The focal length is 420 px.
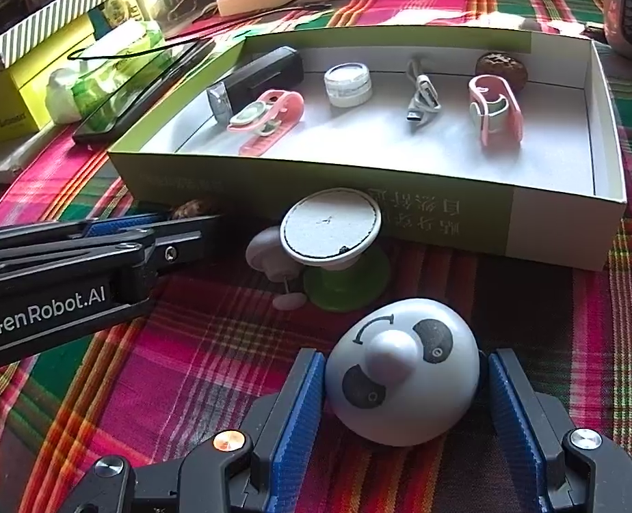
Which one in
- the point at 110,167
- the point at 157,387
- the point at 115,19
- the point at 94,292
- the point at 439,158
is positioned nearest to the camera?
the point at 94,292

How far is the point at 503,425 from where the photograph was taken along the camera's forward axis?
91 millimetres

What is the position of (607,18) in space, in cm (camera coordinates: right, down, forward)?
(20.2, -17.8, 21.6)

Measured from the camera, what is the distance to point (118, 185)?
0.26m

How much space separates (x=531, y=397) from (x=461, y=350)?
26mm

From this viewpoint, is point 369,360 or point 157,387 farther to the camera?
point 157,387

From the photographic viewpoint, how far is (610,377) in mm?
105

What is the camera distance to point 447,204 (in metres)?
0.14

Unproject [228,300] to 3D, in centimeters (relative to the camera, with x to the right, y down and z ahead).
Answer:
(-3.6, 1.8, 16.9)

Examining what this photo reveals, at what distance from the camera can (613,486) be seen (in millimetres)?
53

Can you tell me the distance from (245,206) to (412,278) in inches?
3.21

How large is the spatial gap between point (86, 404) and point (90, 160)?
0.22 meters

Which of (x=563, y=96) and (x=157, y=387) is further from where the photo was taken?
(x=563, y=96)

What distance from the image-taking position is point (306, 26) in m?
0.37

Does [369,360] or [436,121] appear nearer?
[369,360]

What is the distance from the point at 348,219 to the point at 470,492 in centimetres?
9.2

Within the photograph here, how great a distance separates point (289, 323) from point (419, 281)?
0.164 feet

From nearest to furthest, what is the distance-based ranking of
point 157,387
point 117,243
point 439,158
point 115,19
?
point 117,243
point 157,387
point 439,158
point 115,19

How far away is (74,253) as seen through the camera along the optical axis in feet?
0.33

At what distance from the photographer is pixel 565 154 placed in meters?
0.17

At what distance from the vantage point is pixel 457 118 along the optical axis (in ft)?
0.68

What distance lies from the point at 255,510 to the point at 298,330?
0.09m

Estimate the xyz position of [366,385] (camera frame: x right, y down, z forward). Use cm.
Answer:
(1.3, 3.5, 10.9)
